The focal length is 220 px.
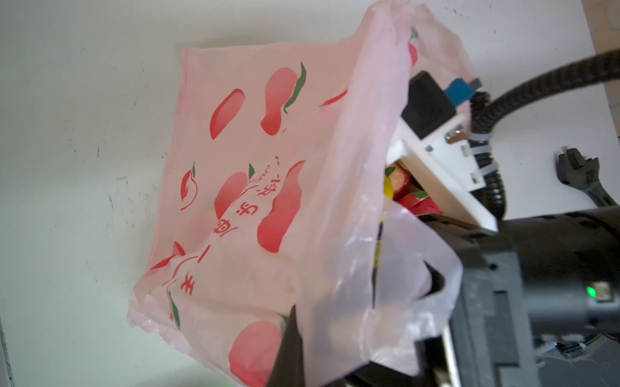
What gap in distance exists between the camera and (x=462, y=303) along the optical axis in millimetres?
82

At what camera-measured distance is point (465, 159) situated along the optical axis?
0.112 metres

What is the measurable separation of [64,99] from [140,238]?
21.1 centimetres

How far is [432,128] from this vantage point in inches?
4.14

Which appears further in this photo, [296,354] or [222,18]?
[222,18]

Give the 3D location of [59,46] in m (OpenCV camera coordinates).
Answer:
(-0.356, -0.196, 0.302)

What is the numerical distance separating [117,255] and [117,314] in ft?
0.247

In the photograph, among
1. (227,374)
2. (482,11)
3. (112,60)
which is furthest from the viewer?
(482,11)

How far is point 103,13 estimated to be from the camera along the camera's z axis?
1.045 feet

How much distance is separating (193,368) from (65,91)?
1.342ft

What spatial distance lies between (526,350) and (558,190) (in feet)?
1.855

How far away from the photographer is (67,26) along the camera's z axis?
1.006ft

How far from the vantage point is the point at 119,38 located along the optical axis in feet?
1.049

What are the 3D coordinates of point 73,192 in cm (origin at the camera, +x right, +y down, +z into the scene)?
(-32.4, -0.1, 29.1)

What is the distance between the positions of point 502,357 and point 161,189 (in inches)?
14.58

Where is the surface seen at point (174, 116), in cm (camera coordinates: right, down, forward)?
(-20.2, -10.7, 32.3)

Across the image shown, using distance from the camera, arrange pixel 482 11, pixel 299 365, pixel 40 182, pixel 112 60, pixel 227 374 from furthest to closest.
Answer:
1. pixel 482 11
2. pixel 112 60
3. pixel 40 182
4. pixel 227 374
5. pixel 299 365

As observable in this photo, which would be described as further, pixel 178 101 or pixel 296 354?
pixel 178 101

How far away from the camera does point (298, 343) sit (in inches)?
3.09

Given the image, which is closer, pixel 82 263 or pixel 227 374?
pixel 227 374

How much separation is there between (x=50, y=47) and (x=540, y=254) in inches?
21.82

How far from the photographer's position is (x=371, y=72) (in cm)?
7.8

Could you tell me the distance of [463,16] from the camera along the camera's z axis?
1.488ft
